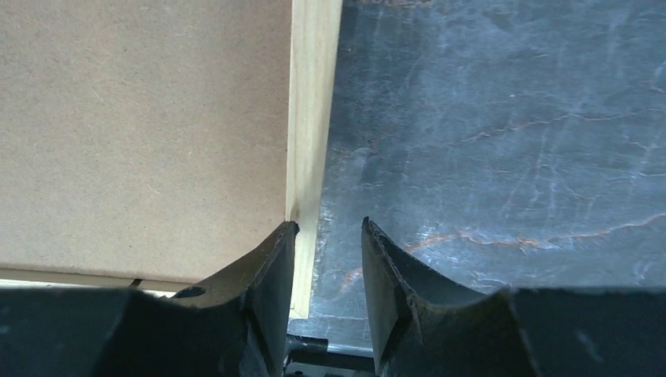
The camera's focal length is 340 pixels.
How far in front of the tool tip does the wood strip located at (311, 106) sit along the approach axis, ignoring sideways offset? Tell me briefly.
About 0.8 in.
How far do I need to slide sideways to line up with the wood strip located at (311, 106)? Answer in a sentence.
It comes to 0.2 in to the left.
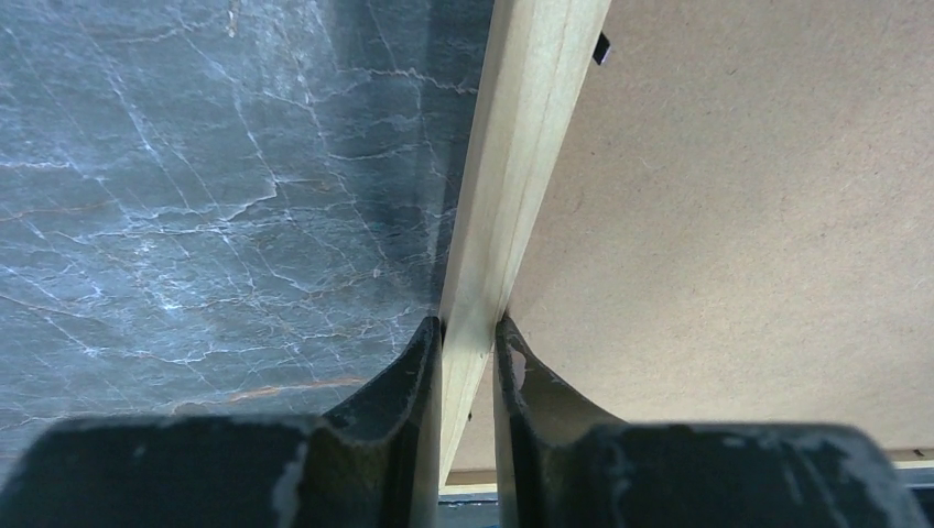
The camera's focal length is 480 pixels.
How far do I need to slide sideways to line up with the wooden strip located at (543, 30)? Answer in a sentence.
It comes to 0.5 in to the right.
